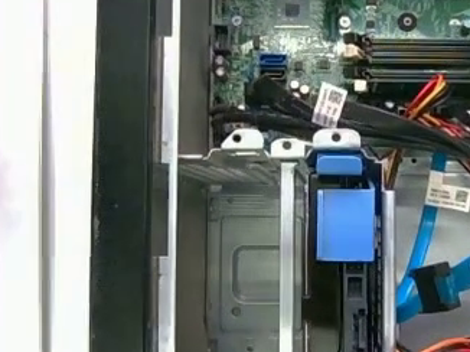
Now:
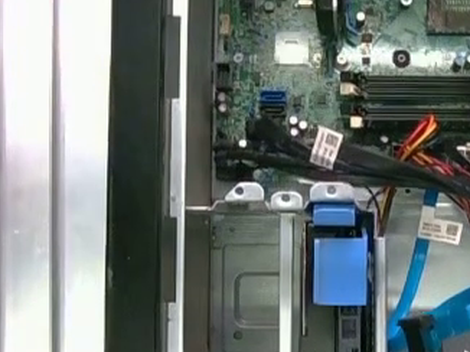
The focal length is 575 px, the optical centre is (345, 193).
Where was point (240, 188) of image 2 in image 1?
[237, 135]
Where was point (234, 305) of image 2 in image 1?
[232, 280]
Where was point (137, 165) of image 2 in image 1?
[126, 105]
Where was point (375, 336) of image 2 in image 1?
[383, 304]
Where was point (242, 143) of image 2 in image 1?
[241, 107]
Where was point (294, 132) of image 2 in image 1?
[296, 94]
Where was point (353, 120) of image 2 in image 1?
[358, 83]
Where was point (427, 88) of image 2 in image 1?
[434, 52]
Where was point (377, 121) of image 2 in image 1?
[382, 84]
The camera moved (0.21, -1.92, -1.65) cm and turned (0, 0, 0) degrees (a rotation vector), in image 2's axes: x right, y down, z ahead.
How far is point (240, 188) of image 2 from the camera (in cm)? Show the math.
In image 1: (237, 135)
Lens distortion: small
Without the rotation = (237, 135) rotated by (0, 0, 0) degrees = (237, 135)
Parallax in y = 135 - 188 = -53 px
Pixels from centre = 135 - 193 = -58 px
Depth = (focal length · move down - pixels from centre · move ahead) / parallax = (575 · (-1.92) - (-58) · (-1.65)) / (-53) = (-1104 - 95.7) / (-53) = -1199.7 / (-53) = 22.6 cm
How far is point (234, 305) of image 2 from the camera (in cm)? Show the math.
In image 1: (232, 280)
Lens distortion: small
Without the rotation = (232, 280) rotated by (0, 0, 0) degrees = (232, 280)
Parallax in y = 280 - 305 = -25 px
Pixels from centre = 280 - 193 = 87 px
Depth = (focal length · move down - pixels from centre · move ahead) / parallax = (575 · (-1.92) - 87 · (-1.65)) / (-25) = (-1104 - (-143.55)) / (-25) = -960.45 / (-25) = 38.4 cm
